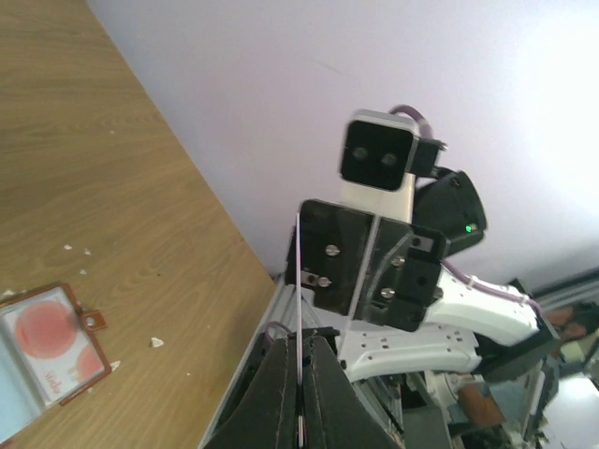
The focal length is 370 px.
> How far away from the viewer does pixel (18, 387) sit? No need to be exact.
30 centimetres
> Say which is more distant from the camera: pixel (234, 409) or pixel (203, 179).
pixel (203, 179)
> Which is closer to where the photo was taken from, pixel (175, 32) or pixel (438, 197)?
pixel (438, 197)
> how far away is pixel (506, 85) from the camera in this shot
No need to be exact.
61 centimetres
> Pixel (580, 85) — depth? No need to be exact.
59 centimetres
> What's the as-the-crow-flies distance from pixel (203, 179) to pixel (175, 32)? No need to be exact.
28 centimetres
